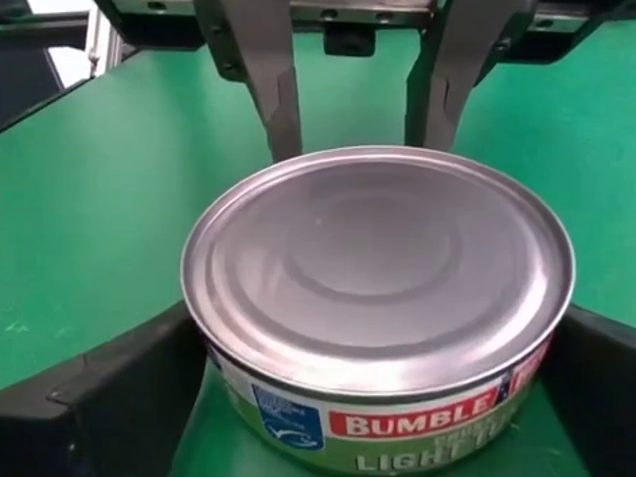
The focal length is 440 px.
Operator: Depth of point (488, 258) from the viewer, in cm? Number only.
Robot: 8.9
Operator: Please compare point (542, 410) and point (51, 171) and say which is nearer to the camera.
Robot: point (542, 410)
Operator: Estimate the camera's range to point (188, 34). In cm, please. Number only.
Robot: 15.0
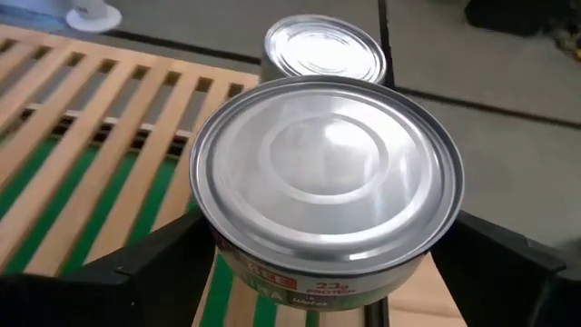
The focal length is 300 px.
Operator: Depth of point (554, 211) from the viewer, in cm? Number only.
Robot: 142.1
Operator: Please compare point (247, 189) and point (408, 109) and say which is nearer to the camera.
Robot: point (247, 189)
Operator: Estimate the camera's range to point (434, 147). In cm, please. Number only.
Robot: 9.6
